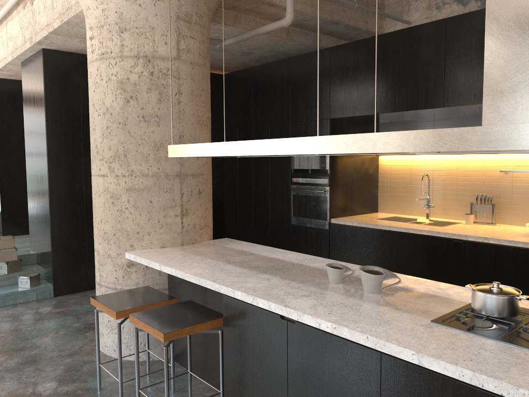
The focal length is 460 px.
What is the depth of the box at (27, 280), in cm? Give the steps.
Edges: (18, 280), (39, 280)
Actual size ≈ 27.0 cm
Size in pixels = 39 - 18 = 21 px
Depth = focal length · actual size / size in pixels = 460 · 27.0 / 21 = 591.4 cm
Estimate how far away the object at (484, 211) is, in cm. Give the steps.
Edges: (482, 194), (482, 224)
Actual size ≈ 33.5 cm
Size in pixels = 224 - 194 = 30 px
Depth = focal length · actual size / size in pixels = 460 · 33.5 / 30 = 513.7 cm
